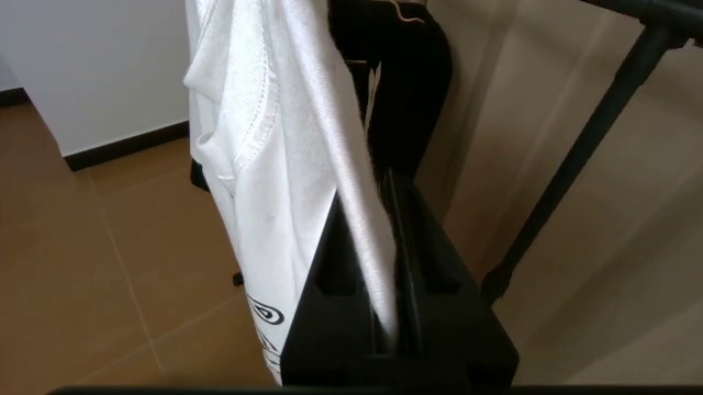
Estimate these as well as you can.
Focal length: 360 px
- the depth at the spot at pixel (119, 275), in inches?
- About 51.7 in from the camera.
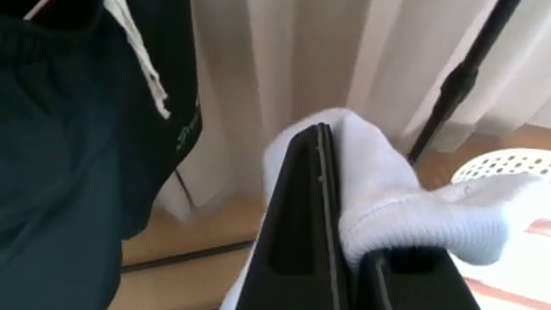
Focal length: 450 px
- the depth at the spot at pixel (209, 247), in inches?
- About 49.6 in from the camera.
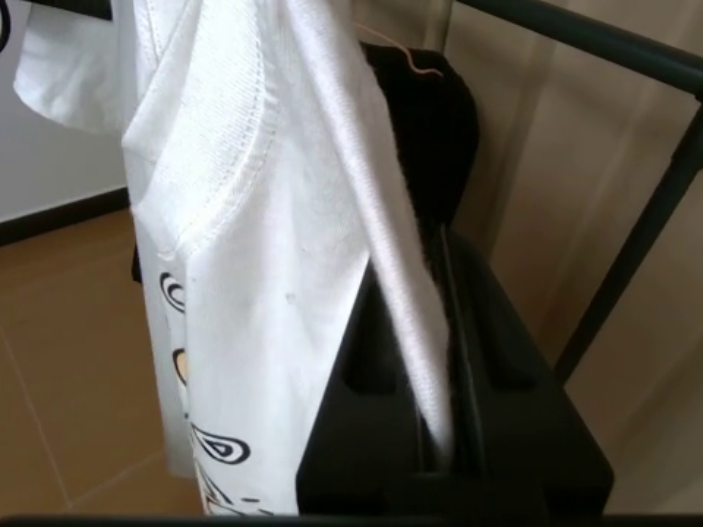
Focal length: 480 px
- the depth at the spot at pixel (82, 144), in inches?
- About 67.0 in from the camera.
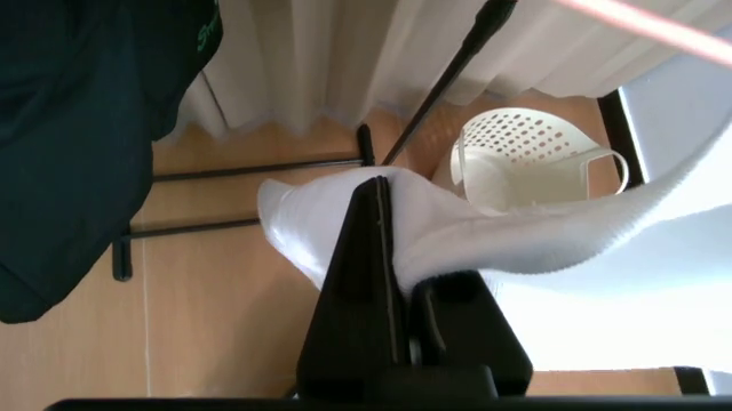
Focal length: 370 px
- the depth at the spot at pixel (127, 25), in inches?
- About 14.1 in from the camera.
